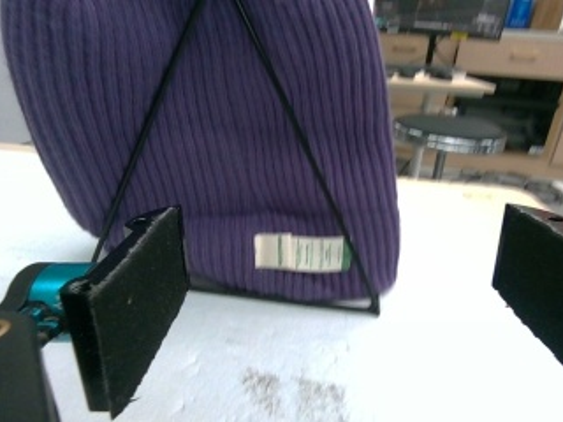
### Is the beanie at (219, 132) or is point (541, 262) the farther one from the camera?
the beanie at (219, 132)

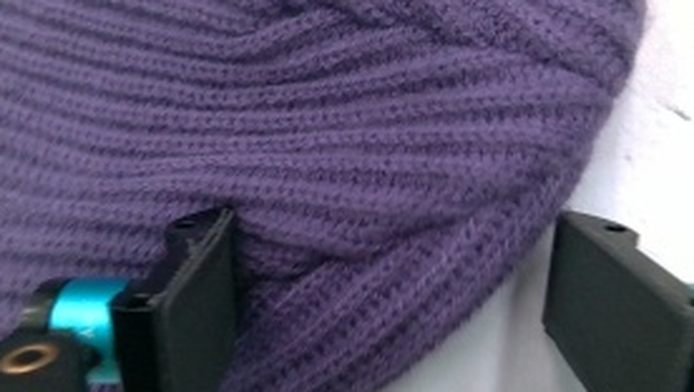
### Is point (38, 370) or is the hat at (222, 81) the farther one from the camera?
the hat at (222, 81)

